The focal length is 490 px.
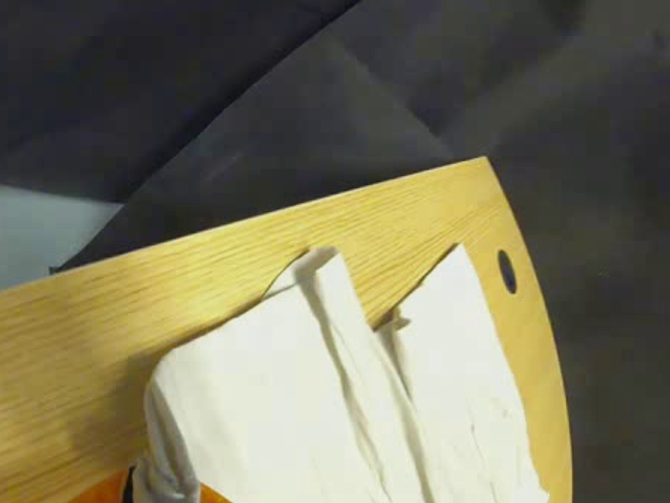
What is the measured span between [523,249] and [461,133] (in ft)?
0.657

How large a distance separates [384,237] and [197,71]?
1.283 ft

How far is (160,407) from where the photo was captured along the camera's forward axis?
0.156 meters

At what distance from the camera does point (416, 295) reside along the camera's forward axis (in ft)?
1.127

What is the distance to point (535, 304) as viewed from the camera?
0.639 m

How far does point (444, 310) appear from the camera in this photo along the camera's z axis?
0.371 m

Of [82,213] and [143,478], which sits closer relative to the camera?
[143,478]

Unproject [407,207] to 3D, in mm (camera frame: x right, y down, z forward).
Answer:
(61, -41, 396)

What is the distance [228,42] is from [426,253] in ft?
1.216

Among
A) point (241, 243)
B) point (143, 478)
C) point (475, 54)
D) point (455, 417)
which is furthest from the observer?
point (475, 54)

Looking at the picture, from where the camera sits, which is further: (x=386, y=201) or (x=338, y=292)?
(x=386, y=201)

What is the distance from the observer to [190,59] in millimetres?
539

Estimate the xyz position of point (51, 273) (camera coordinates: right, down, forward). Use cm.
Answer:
(-54.2, 4.6, 81.2)

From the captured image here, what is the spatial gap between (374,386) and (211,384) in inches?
4.06

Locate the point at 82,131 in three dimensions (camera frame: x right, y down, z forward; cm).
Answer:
(-35.7, -20.9, 61.6)

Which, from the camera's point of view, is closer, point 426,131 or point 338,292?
point 338,292

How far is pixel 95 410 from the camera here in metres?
0.145

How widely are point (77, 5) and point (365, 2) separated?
0.320 meters

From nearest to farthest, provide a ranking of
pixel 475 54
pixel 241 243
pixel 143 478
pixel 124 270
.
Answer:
pixel 143 478 < pixel 124 270 < pixel 241 243 < pixel 475 54

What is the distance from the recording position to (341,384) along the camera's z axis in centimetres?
24.2

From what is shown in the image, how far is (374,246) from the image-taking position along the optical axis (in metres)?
0.330

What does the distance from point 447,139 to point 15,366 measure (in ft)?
2.125

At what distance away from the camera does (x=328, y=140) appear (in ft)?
2.148
